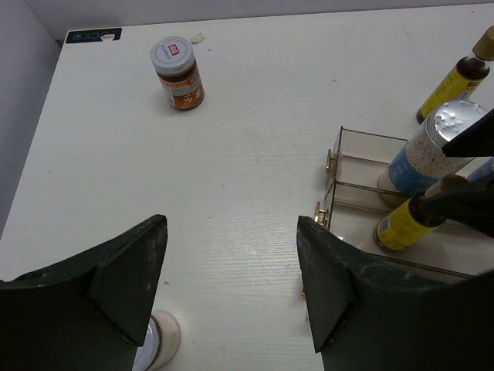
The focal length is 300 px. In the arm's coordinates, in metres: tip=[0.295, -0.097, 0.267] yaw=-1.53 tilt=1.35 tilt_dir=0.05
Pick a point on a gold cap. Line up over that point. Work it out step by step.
Gold cap: pixel (481, 50)
Spot straight below the gripper: (243, 293)
Error right in the image ≈ 0.271 m
Error up in the image ≈ 0.240 m
Image right, in the arm's axes = (cos(yaw), sin(yaw)) = (cos(-1.53), sin(-1.53)) = (0.041, -0.999)
Image up, in the arm's axes = (-sin(yaw), cos(yaw)) = (0.999, 0.041)
Move = error right × image right + error up × image up = 0.271 × (0.041, -0.999) + 0.240 × (0.999, 0.041) = (0.251, -0.261) m
Goal = tip + move = (0.295, -0.097) + (0.251, -0.261) = (0.546, -0.358) m
Distance to move = √(0.251² + (-0.261)²) = 0.362 m
Lined up before moving (within 0.02 m)? 0.362 ≥ 0.02, so no
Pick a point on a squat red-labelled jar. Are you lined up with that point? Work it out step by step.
Squat red-labelled jar: pixel (172, 54)
Spot straight below the gripper: (243, 293)
Error right in the image ≈ -0.100 m
Error up in the image ≈ 0.306 m
Image right, in the arm's axes = (cos(yaw), sin(yaw)) = (cos(-1.53), sin(-1.53)) = (0.041, -0.999)
Image up, in the arm's axes = (-sin(yaw), cos(yaw)) = (0.999, 0.041)
Move = error right × image right + error up × image up = -0.100 × (0.041, -0.999) + 0.306 × (0.999, 0.041) = (0.302, 0.112) m
Goal = tip + move = (0.295, -0.097) + (0.302, 0.112) = (0.597, 0.015) m
Distance to move = √(0.302² + 0.112²) = 0.322 m
Lined up (within 0.02 m)? 0.322 ≥ 0.02, so no
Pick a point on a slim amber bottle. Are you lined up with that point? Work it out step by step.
Slim amber bottle: pixel (472, 69)
Spot straight below the gripper: (243, 293)
Error right in the image ≈ 0.276 m
Error up in the image ≈ 0.237 m
Image right, in the arm's axes = (cos(yaw), sin(yaw)) = (cos(-1.53), sin(-1.53)) = (0.041, -0.999)
Image up, in the arm's axes = (-sin(yaw), cos(yaw)) = (0.999, 0.041)
Move = error right × image right + error up × image up = 0.276 × (0.041, -0.999) + 0.237 × (0.999, 0.041) = (0.248, -0.266) m
Goal = tip + move = (0.295, -0.097) + (0.248, -0.266) = (0.543, -0.363) m
Distance to move = √(0.248² + (-0.266)²) = 0.364 m
Lined up (within 0.02 m)? 0.364 ≥ 0.02, so no
